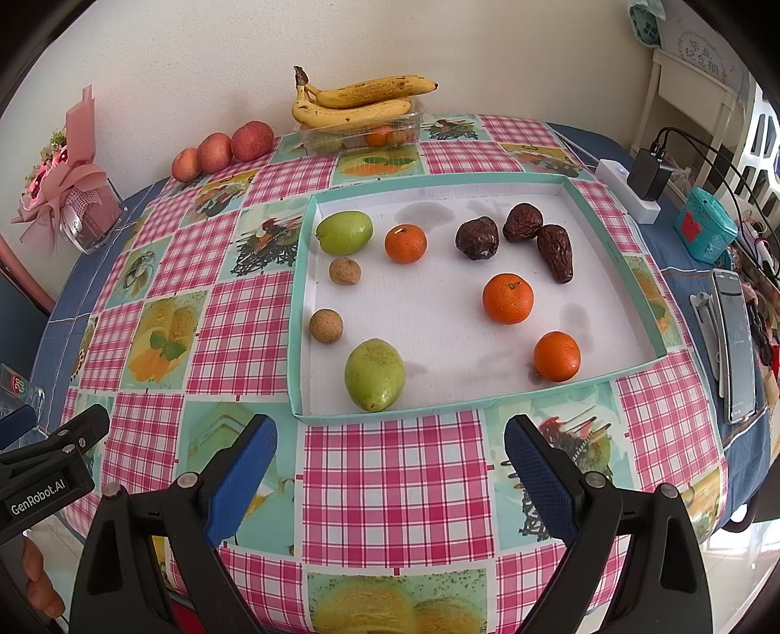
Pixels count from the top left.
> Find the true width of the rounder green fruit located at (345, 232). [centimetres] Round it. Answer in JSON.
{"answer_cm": 5}
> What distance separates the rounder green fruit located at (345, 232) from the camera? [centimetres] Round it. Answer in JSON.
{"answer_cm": 24}
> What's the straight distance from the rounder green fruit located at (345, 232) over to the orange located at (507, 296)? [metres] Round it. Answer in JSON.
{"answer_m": 0.14}
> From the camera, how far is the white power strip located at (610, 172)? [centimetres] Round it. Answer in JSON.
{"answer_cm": 29}
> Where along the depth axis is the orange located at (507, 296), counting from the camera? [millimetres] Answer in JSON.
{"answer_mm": 196}
